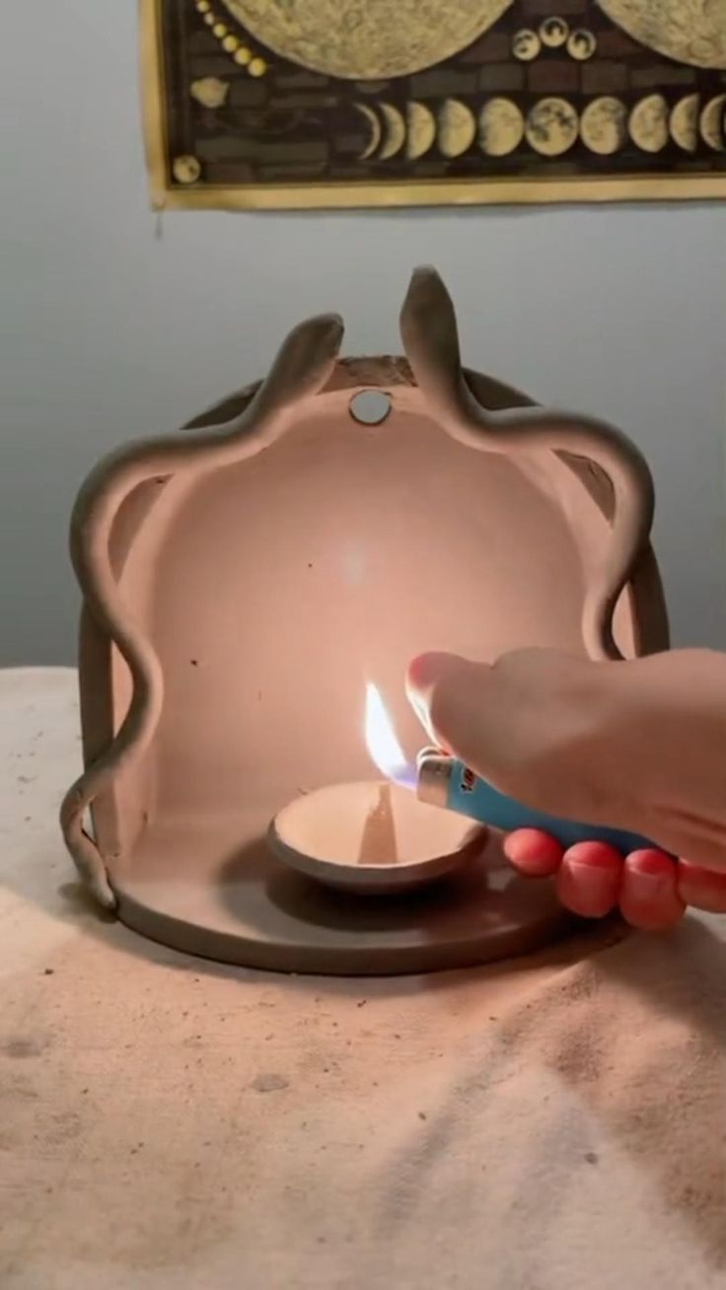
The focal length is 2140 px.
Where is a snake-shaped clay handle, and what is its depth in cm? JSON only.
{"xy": [102, 583], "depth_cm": 60.6}
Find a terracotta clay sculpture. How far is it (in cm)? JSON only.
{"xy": [320, 620], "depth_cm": 68.3}
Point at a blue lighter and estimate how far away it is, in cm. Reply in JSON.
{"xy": [504, 808], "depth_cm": 58.8}
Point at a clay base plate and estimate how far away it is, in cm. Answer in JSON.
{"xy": [323, 920], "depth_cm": 60.3}
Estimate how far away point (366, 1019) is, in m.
0.566
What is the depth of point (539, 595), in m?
0.660
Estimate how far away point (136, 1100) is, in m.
0.532
